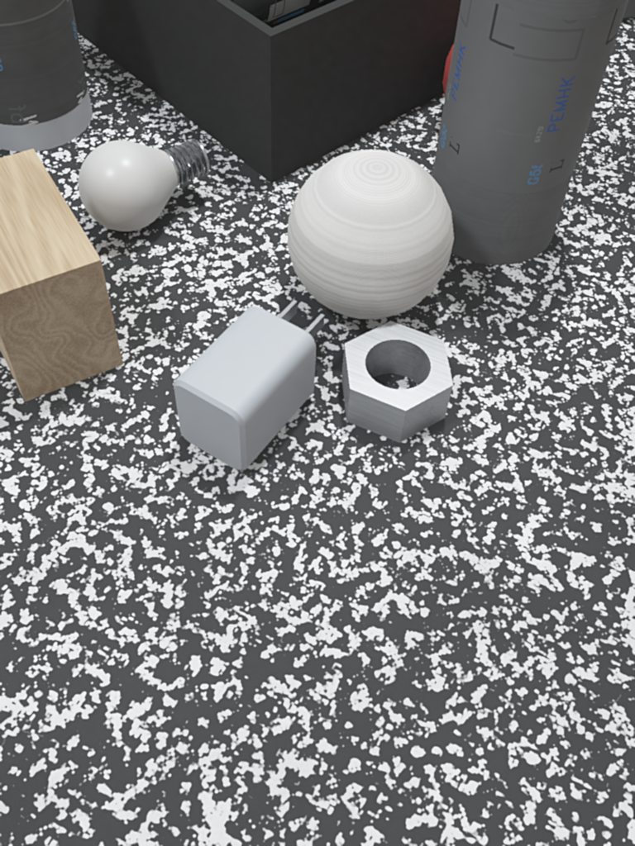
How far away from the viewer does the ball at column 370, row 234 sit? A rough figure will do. Approximately 13 in.
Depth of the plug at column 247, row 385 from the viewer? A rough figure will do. It's roughly 12 in from the lens.
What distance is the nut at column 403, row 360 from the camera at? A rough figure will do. I'd estimate 14 in.
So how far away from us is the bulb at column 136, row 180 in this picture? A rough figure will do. About 15 in from the camera.
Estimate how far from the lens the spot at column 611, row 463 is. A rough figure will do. Looks like 13 in.
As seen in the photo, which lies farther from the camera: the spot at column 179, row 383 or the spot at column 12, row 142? The spot at column 12, row 142 is farther.
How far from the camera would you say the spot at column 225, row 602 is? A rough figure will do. Somewhere near 12 in.
